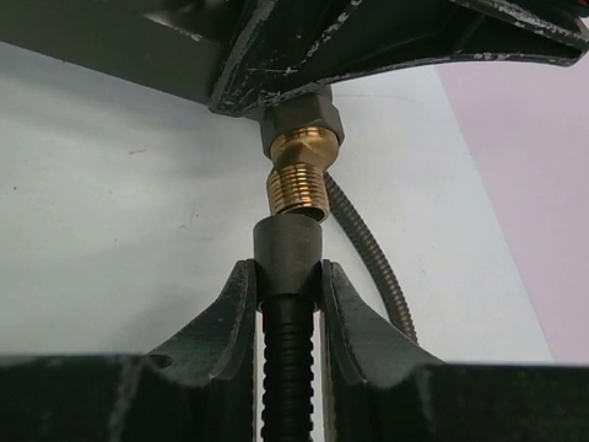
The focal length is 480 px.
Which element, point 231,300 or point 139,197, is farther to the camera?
point 139,197

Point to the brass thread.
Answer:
(300, 183)

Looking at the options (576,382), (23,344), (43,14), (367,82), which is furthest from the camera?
(367,82)

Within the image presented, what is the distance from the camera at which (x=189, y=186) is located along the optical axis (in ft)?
0.780

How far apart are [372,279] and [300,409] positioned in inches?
8.49

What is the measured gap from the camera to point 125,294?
194 mm

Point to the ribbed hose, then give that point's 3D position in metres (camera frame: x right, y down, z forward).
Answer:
[287,398], at (-0.002, 0.043, 0.118)

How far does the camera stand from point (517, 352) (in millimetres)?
470

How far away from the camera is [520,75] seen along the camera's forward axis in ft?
1.793

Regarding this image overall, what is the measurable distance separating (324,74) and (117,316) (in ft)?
0.396

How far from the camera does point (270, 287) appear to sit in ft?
0.431

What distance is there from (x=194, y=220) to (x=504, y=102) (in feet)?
1.522

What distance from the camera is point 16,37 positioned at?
14.4 centimetres

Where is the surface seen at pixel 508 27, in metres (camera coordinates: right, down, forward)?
(0.066, -0.059, 0.145)

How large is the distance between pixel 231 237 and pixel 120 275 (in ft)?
0.216

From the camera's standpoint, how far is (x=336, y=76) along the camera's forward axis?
164 mm

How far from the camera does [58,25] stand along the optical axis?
0.142 m

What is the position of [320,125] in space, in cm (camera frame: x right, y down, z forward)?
(0.9, -3.3, 16.8)

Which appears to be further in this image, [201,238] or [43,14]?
[201,238]
